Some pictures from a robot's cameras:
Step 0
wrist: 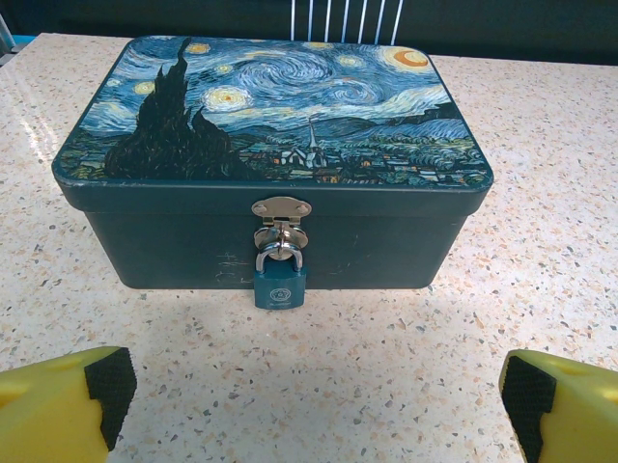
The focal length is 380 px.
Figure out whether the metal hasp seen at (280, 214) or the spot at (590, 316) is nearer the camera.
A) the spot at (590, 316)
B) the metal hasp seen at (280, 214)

B) the metal hasp seen at (280, 214)

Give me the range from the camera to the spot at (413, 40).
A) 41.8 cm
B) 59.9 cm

A) 41.8 cm

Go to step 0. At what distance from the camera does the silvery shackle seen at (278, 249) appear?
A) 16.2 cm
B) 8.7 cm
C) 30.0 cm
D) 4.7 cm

A) 16.2 cm

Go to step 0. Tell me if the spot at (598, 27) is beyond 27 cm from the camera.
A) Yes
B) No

A) Yes

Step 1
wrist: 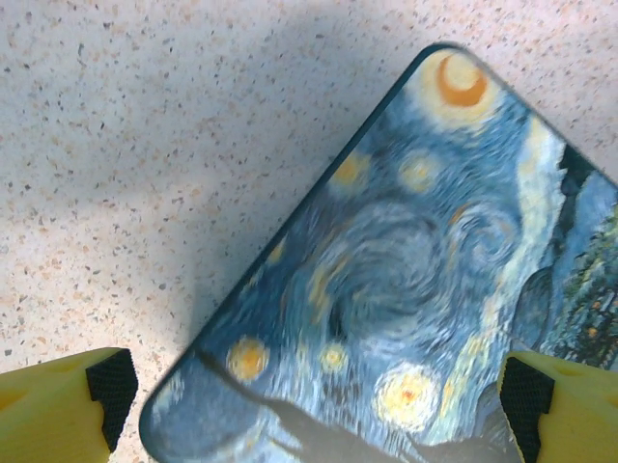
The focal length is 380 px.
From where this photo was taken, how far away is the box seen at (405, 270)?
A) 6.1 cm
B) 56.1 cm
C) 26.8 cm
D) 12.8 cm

D) 12.8 cm

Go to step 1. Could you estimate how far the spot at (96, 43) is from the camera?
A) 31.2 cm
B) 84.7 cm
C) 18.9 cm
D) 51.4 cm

C) 18.9 cm

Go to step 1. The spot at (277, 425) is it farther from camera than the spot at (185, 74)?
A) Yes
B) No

B) No

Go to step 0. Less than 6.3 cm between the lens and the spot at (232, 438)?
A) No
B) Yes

A) No

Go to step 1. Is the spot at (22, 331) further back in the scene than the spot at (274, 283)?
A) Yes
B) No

A) Yes

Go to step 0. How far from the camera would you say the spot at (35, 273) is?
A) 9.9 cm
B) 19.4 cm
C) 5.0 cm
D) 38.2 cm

B) 19.4 cm

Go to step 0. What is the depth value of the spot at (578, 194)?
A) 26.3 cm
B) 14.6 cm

A) 26.3 cm

